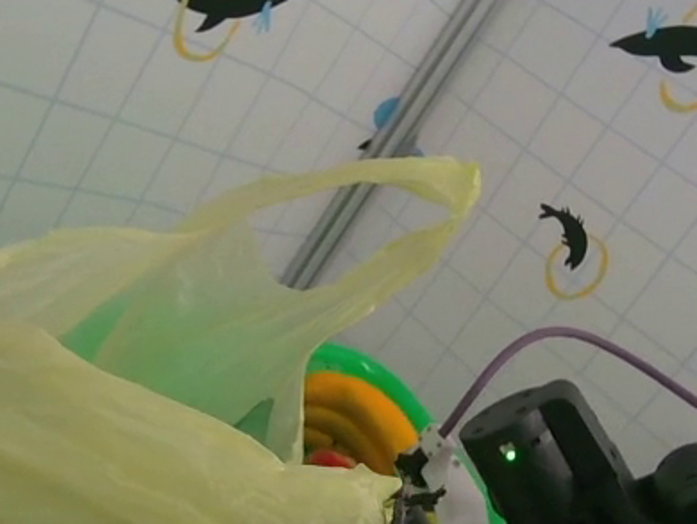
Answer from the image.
Of the point at column 367, row 505 and the point at column 615, row 151, which sits deeper in the scene?
the point at column 615, row 151
between the point at column 683, row 81 and the point at column 479, row 453 which is further from camera
the point at column 683, row 81
Which sits closer to the camera, the point at column 696, row 217 or the point at column 188, row 42, in this frame?
the point at column 188, row 42
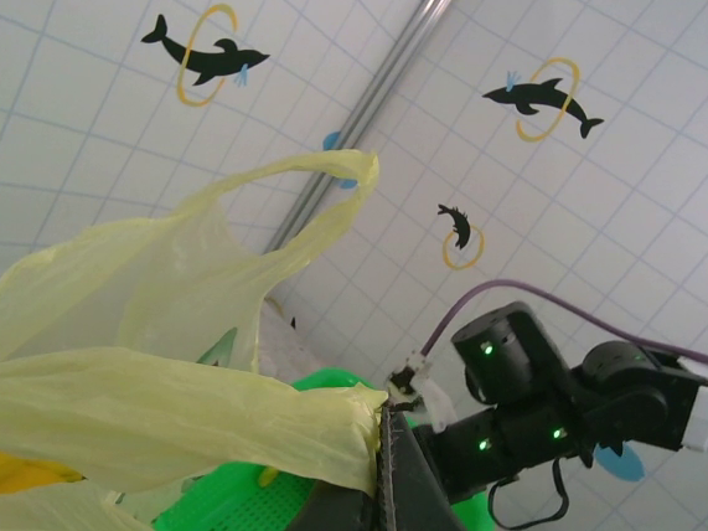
between the point at column 513, row 223 and the point at column 442, row 450 which is further from camera
the point at column 513, row 223
Which sits closer to the camera, the point at column 702, row 314 or the point at column 501, row 40, in this frame?
the point at column 702, row 314
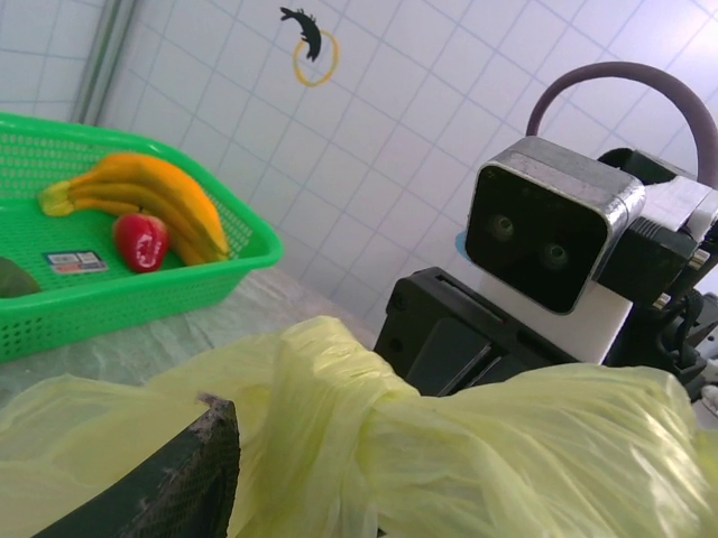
between the point at column 189, row 232 and the point at column 607, row 146 which is further from camera
the point at column 607, row 146
Which sits closer to the camera, the point at column 237, row 85 or the point at column 175, row 439, in this frame?
the point at column 175, row 439
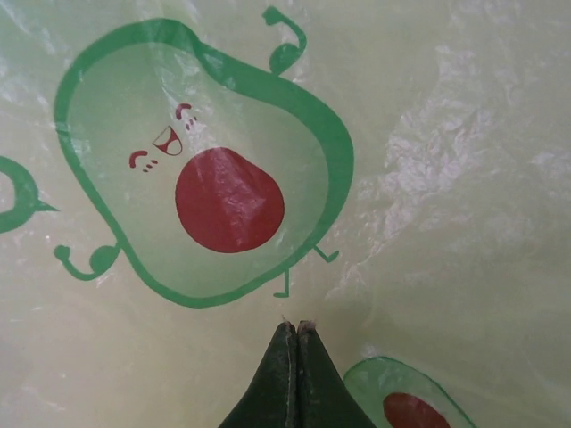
between the point at column 74, row 193 and the point at column 397, row 32 which is further from camera
the point at column 74, row 193
